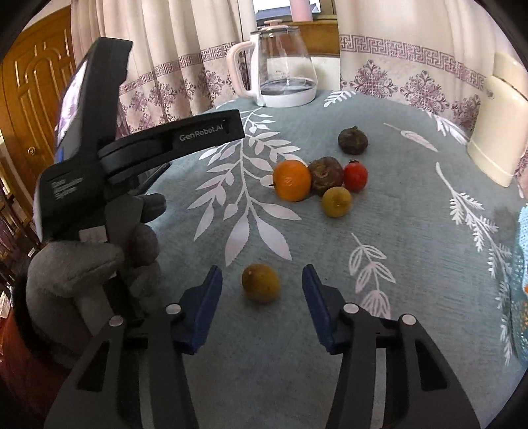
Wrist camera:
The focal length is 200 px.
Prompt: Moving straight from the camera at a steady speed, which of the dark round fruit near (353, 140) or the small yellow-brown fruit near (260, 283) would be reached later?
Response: the dark round fruit

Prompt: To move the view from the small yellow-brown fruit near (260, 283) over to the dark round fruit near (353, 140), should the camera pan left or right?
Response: right

